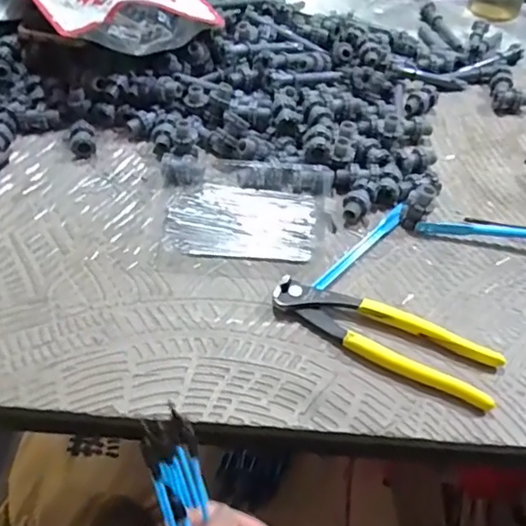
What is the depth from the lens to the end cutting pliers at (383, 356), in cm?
40.0
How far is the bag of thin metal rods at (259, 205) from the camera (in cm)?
47.7
